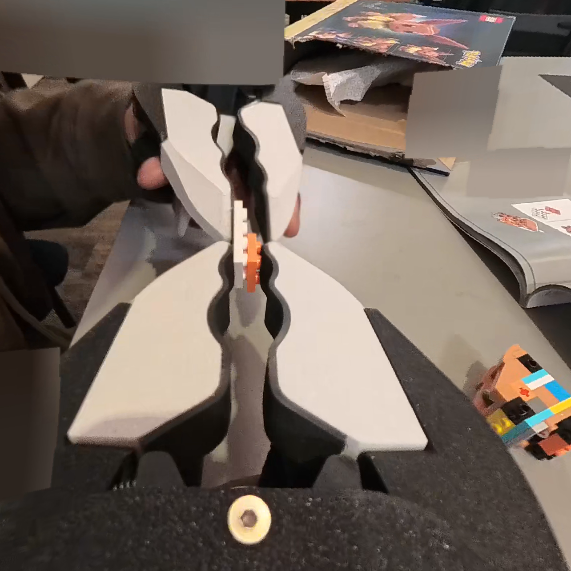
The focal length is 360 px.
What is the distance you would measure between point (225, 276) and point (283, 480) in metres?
0.132

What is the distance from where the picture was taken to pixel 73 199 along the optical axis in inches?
11.47

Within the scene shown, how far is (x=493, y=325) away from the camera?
268mm

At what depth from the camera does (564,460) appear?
0.696 feet

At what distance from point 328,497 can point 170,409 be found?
0.105ft

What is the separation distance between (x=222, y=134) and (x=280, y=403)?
16.8 centimetres

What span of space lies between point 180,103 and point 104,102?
12.5 centimetres

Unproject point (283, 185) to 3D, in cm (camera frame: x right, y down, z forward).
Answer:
(-0.2, -4.6, 16.0)

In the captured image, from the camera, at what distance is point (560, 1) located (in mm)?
1756

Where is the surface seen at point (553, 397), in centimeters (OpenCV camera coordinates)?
(13.1, 5.5, 19.8)

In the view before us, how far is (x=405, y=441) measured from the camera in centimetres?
6.9

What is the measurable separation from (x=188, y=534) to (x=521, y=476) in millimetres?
55

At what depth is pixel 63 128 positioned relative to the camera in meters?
0.257

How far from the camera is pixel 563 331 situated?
26.9 centimetres

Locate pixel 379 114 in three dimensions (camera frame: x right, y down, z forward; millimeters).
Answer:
(117, -224, 469)

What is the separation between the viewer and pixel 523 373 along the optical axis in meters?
0.205

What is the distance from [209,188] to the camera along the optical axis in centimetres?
14.6
